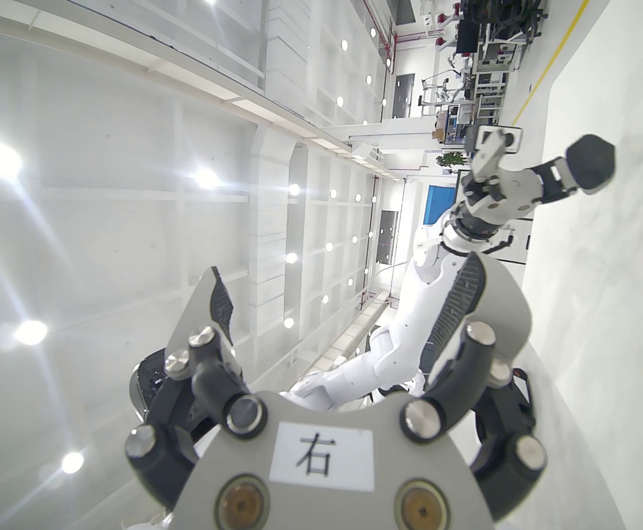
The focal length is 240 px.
i need the depth for point x=544, y=408
I need it in feet.
=> 5.2 feet
i need the depth for point x=300, y=306
I need it in feet.
=> 16.3 feet
i need the depth for point x=353, y=173
I need it in feet.
=> 19.4 feet
i need the depth for point x=353, y=160
I need it in feet.
=> 19.4 feet
i need the depth for point x=325, y=281
I need it in feet.
=> 18.8 feet
i need the depth for point x=490, y=71
I need it in feet.
=> 14.1 feet
Camera-to-point x=170, y=141 range? I need it in feet.
=> 8.2 feet
